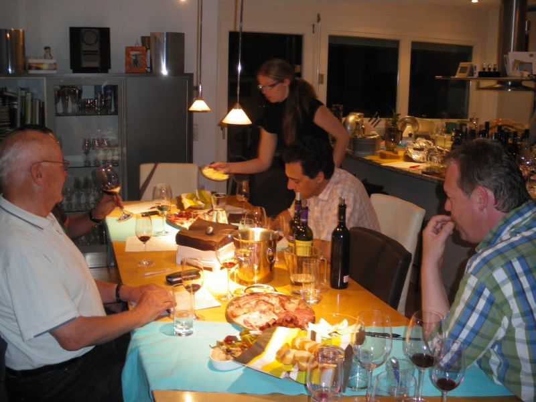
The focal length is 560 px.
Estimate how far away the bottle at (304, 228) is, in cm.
229.1
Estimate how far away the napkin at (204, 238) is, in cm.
253.1
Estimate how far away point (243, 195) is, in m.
3.295
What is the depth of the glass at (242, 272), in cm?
213.5
